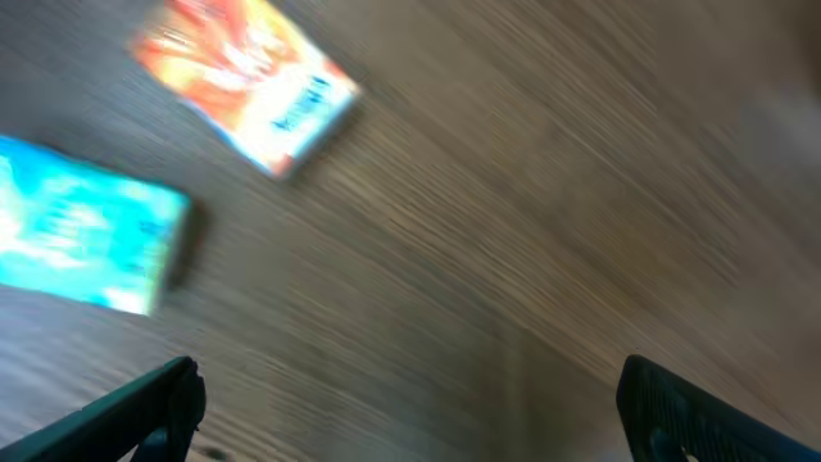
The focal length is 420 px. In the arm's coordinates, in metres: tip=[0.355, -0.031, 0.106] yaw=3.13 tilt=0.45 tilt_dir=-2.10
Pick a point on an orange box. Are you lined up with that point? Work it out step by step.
Orange box: at (244, 84)
Going straight down, the gripper lands at: (354, 281)
Offset right in the image ≈ -0.046 m
Offset up in the image ≈ 0.085 m
Image right, in the arm's axes = (cos(yaw), sin(yaw)) = (cos(3.13), sin(3.13)) = (-1.000, 0.012)
Image up, in the arm's axes = (-sin(yaw), cos(yaw)) = (-0.012, -1.000)
Move = offset right * image right + offset up * image up = -0.046 * (-1.000, 0.012) + 0.085 * (-0.012, -1.000) = (0.045, -0.086) m
New position = tip + move = (0.355, -0.031) + (0.045, -0.086) = (0.400, -0.117) m
Distance to move = sqrt(0.045^2 + (-0.086)^2) = 0.097 m
Lined up (within 0.02 m)? 0.097 >= 0.02, so no
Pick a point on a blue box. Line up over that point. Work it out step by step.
Blue box: at (84, 244)
Going straight down, the gripper lands at: (354, 281)
Offset right in the image ≈ -0.103 m
Offset up in the image ≈ 0.023 m
Image right, in the arm's axes = (cos(yaw), sin(yaw)) = (cos(3.13), sin(3.13)) = (-1.000, 0.012)
Image up, in the arm's axes = (-sin(yaw), cos(yaw)) = (-0.012, -1.000)
Move = offset right * image right + offset up * image up = -0.103 * (-1.000, 0.012) + 0.023 * (-0.012, -1.000) = (0.103, -0.024) m
New position = tip + move = (0.355, -0.031) + (0.103, -0.024) = (0.458, -0.055) m
Distance to move = sqrt(0.103^2 + (-0.024)^2) = 0.106 m
Lined up before moving (within 0.02 m)? 0.106 >= 0.02, so no
